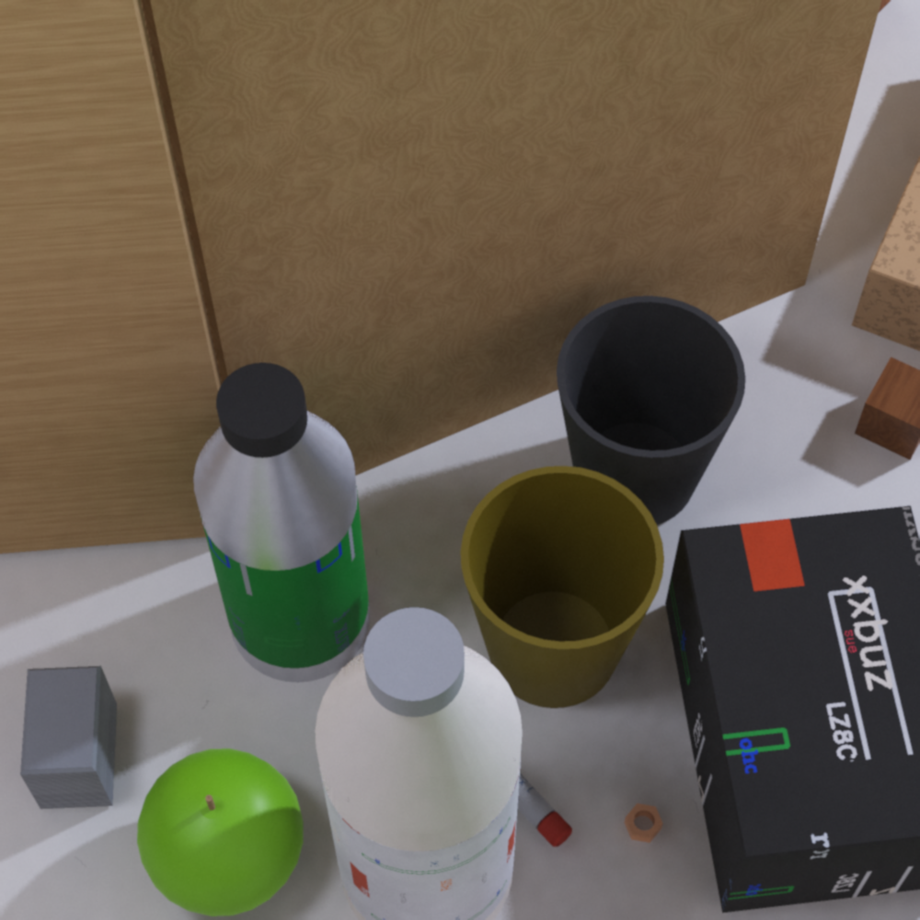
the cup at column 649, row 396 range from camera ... 844 mm
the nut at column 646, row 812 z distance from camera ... 774 mm
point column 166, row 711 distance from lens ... 800 mm
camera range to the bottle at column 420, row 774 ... 609 mm
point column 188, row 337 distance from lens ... 698 mm
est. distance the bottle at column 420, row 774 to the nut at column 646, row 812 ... 190 mm
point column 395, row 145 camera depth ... 669 mm
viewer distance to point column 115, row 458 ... 769 mm
